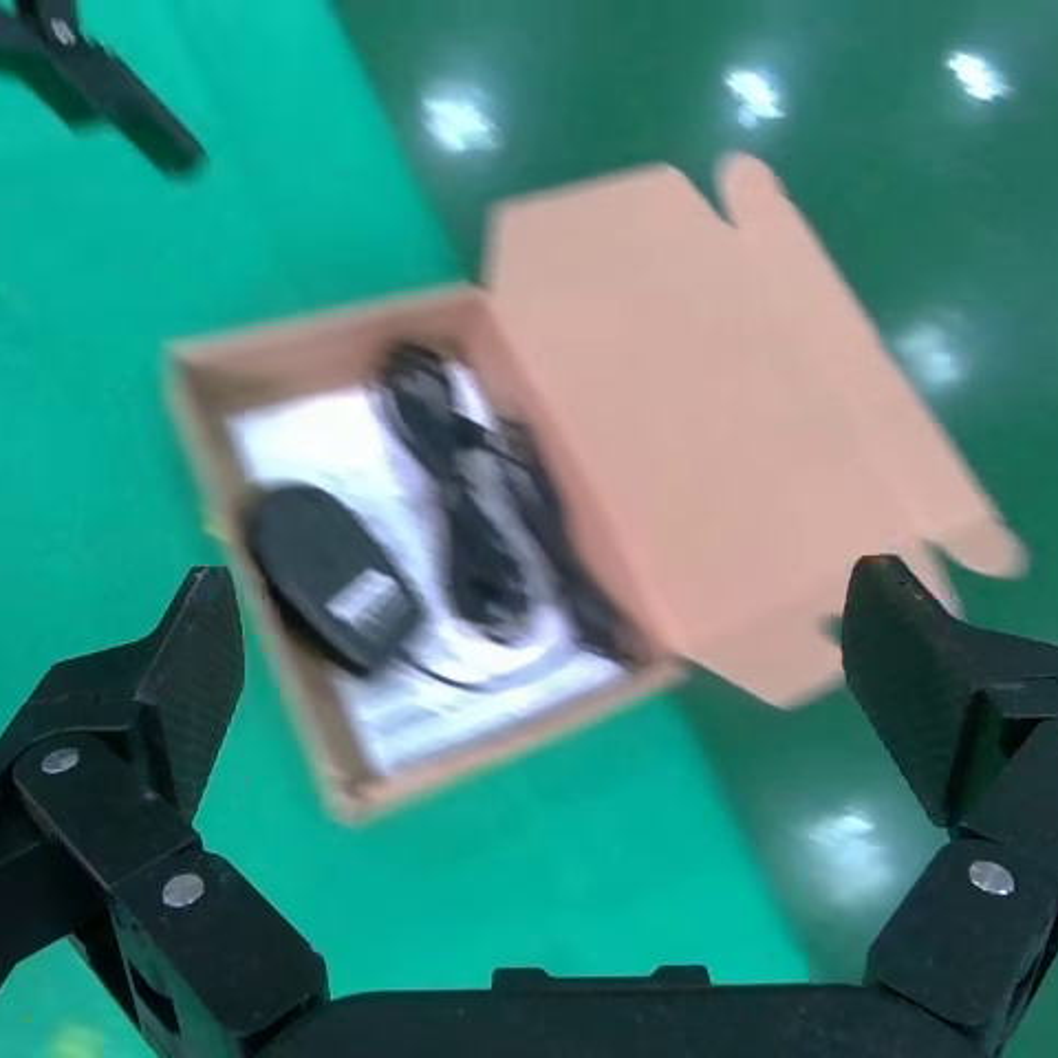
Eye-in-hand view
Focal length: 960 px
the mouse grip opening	6.0 centimetres
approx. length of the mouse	10.8 centimetres
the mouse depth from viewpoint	47.1 centimetres
